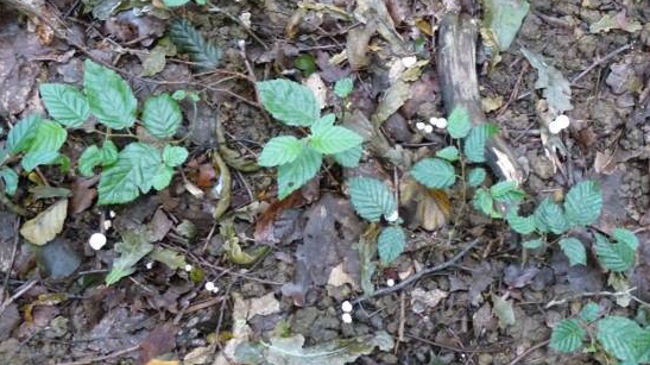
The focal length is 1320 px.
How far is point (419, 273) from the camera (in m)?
1.141
